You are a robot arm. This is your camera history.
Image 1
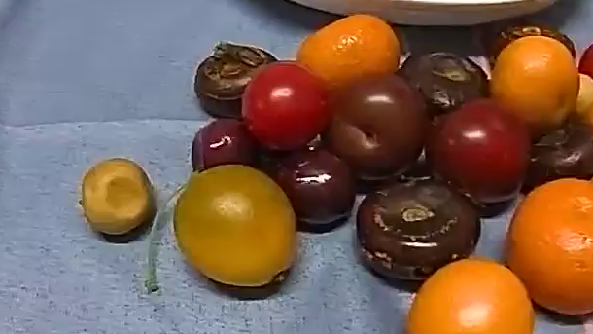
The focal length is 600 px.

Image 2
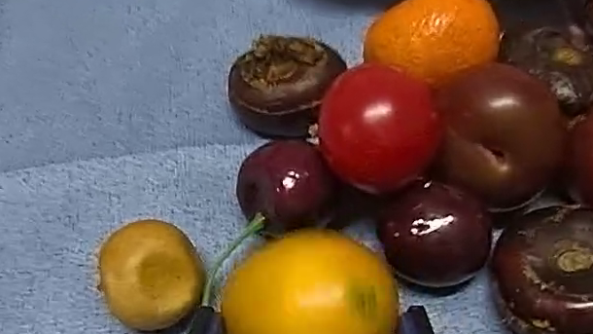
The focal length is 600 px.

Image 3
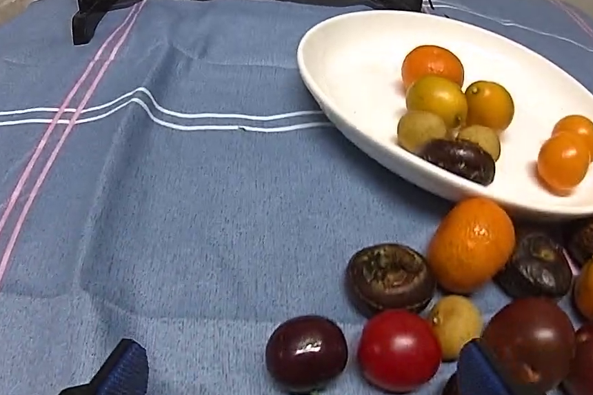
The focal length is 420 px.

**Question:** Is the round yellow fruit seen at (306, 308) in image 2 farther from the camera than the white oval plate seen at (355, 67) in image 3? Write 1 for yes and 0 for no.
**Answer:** 0

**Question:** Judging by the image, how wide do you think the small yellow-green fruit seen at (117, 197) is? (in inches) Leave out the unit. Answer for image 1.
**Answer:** 1.1

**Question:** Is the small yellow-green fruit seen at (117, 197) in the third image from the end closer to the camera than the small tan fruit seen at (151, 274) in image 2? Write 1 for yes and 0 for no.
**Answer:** 0

